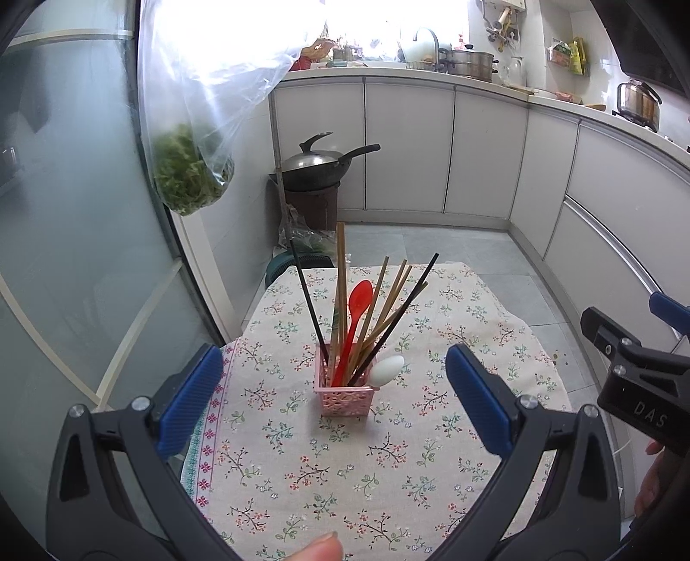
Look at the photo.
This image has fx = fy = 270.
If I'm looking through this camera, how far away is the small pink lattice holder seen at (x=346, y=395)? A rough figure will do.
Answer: 0.30 m
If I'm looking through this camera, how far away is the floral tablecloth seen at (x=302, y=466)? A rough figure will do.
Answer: 0.29 m
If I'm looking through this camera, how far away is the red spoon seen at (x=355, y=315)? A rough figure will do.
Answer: 0.31 m
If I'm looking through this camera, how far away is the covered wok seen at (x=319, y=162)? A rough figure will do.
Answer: 0.87 m
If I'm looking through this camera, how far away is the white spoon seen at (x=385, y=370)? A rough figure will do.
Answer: 0.28 m
